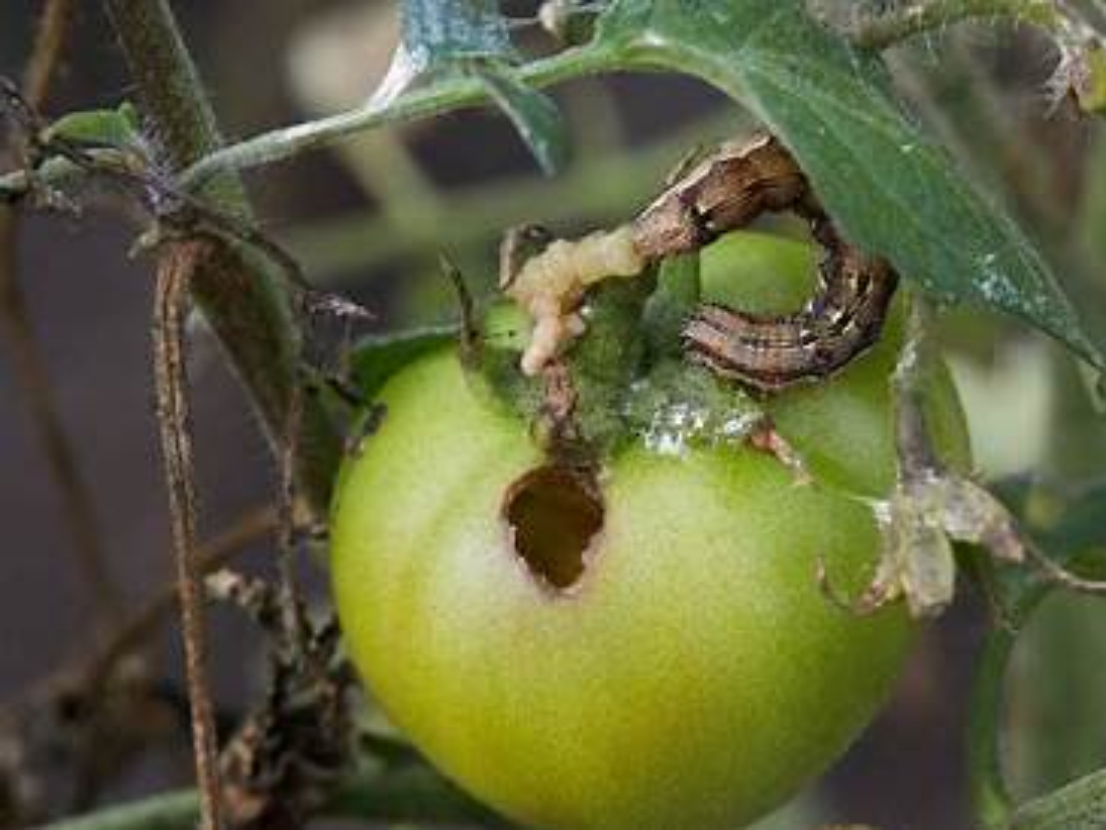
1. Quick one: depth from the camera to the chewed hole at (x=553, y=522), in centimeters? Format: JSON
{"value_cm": 35.7}
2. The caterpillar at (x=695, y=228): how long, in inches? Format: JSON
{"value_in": 1.4}
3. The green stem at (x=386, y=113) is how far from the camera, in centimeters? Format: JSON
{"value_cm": 33.0}
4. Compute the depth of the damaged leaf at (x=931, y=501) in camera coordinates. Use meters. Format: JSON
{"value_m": 0.337}
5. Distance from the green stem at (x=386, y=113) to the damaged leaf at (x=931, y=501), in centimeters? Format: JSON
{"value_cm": 5.9}
